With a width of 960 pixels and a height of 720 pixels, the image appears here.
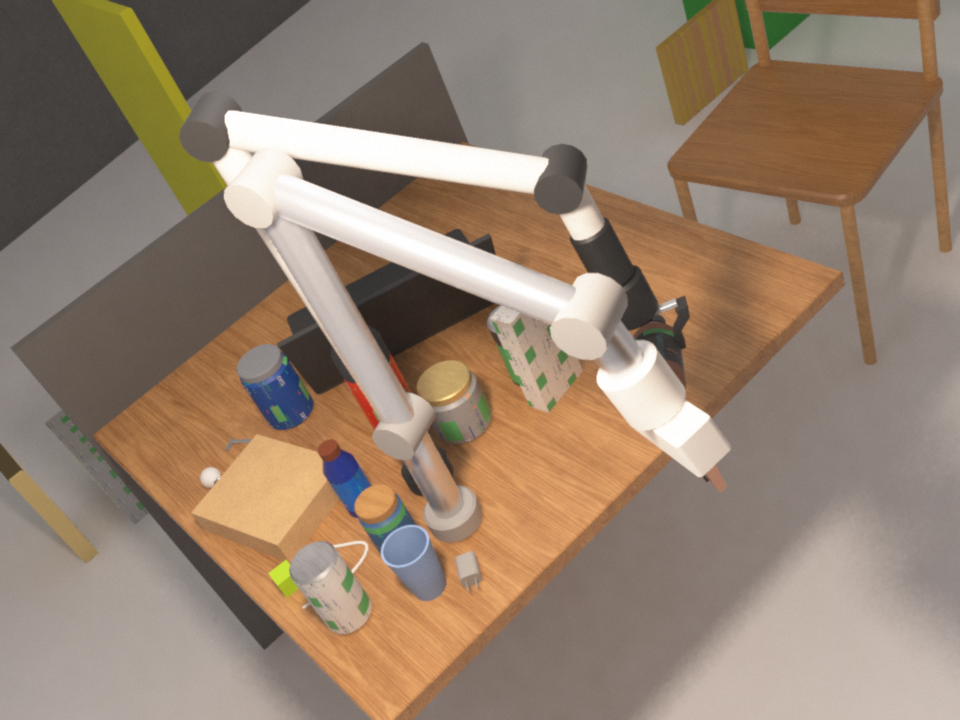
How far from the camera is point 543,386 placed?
162.7 cm

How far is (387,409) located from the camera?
1.384 meters

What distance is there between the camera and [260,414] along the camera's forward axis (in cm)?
187.6

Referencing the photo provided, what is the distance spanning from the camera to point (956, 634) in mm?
1942

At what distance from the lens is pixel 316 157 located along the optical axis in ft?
4.078

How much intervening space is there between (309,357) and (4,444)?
6.443 feet

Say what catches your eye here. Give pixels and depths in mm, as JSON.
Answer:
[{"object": "bulb", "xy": [210, 477], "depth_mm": 1761}, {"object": "bottle", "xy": [343, 474], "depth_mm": 1571}]

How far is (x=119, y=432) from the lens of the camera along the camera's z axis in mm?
1972

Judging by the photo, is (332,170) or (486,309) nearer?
(486,309)

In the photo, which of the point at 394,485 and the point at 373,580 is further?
the point at 394,485

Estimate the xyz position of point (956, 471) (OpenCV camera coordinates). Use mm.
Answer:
(912, 213, 2172)

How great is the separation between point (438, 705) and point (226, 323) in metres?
0.834

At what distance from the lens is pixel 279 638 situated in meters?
2.439

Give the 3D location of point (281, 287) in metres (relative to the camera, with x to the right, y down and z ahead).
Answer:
(-0.372, -0.136, 2.128)

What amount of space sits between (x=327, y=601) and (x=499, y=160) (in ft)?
1.961

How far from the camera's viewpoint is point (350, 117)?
6.888ft

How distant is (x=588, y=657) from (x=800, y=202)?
4.468 feet

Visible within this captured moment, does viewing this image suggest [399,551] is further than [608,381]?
Yes
